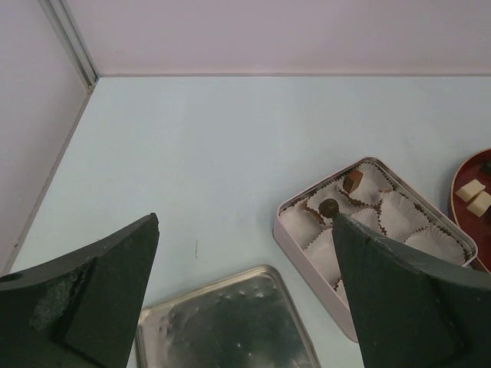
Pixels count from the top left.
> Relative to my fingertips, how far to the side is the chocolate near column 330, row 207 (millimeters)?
Right 118 mm.
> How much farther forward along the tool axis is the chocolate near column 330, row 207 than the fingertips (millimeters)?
163 mm.
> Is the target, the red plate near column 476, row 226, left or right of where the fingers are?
Right.
